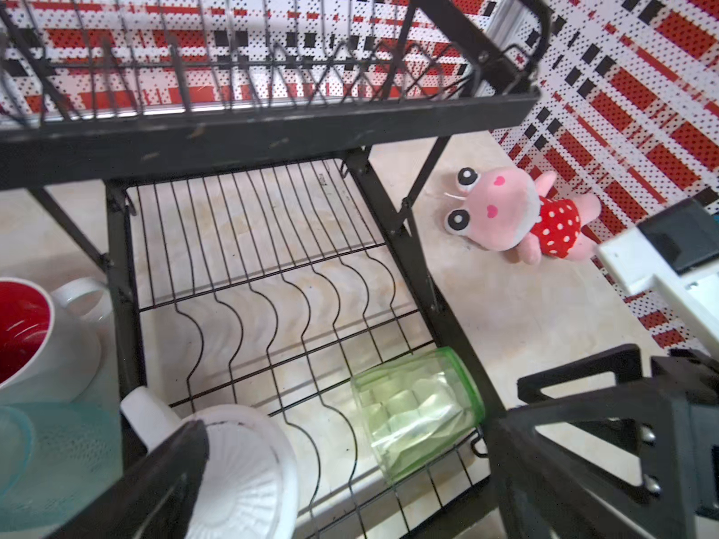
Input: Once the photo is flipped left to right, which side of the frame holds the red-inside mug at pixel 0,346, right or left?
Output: right
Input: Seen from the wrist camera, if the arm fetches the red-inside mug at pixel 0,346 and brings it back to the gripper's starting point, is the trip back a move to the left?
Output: no
